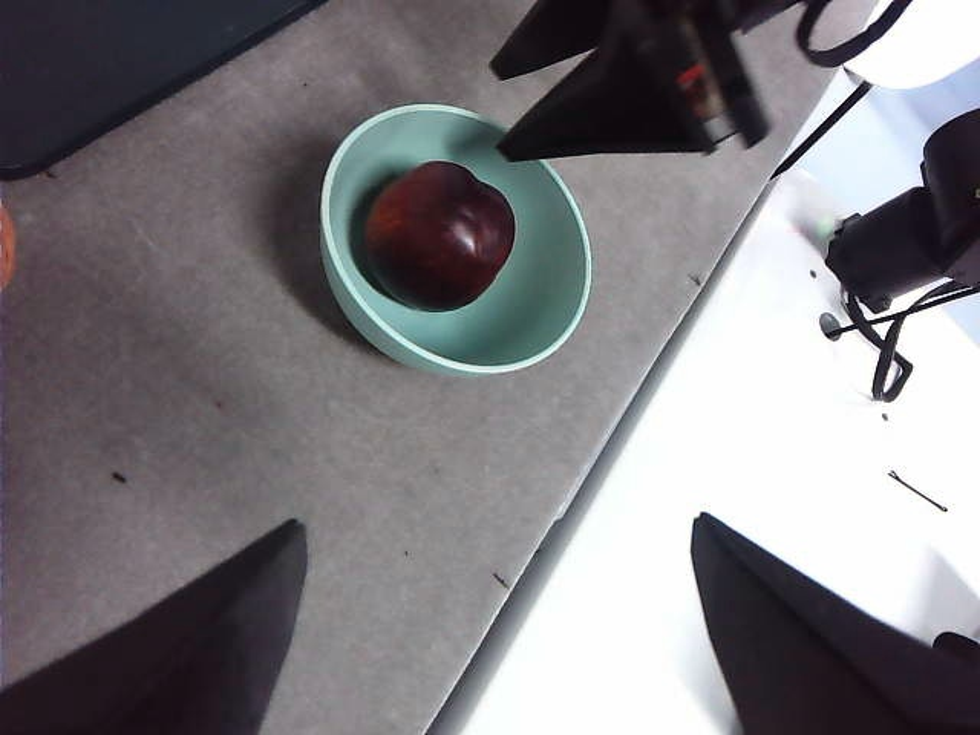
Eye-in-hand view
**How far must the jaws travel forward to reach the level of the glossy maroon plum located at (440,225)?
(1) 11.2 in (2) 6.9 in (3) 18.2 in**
2

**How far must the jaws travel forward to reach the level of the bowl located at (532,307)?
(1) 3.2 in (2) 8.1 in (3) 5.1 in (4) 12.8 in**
2

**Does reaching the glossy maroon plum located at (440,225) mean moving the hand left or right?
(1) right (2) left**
2

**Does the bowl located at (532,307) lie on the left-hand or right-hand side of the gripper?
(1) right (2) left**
1

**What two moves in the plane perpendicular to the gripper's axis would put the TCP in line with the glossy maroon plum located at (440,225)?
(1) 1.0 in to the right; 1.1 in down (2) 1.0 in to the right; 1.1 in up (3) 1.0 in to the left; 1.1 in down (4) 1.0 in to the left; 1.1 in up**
4

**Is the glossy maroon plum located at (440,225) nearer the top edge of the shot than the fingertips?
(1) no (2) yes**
2

